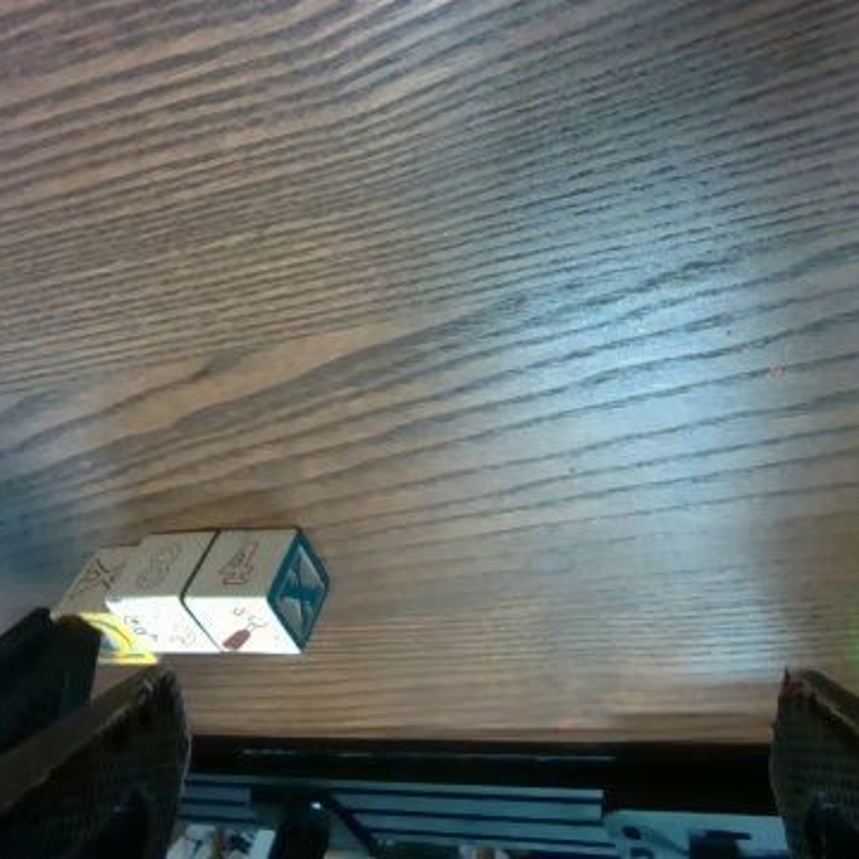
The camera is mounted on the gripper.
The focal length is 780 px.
Along the line the hand is pointing, how far ahead of the fingertips does the white block at <165, 559> lie?
a: 145 mm b: 76 mm c: 529 mm d: 277 mm
=> a
How far to the side of the end effector does the white block at <165, 559> lie?
a: right 105 mm b: left 105 mm
=> b
